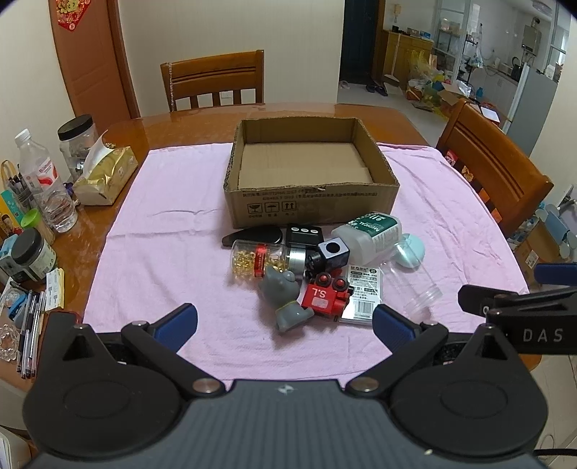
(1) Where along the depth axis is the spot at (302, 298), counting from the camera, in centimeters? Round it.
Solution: 33 cm
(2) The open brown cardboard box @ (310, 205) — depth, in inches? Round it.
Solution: 15 in
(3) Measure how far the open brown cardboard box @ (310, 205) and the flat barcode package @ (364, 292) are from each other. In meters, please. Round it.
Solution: 0.14 m
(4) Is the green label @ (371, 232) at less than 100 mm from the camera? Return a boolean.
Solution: false
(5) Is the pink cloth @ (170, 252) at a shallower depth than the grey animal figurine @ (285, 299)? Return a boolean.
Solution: false
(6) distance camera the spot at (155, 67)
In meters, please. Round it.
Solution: 1.68 m
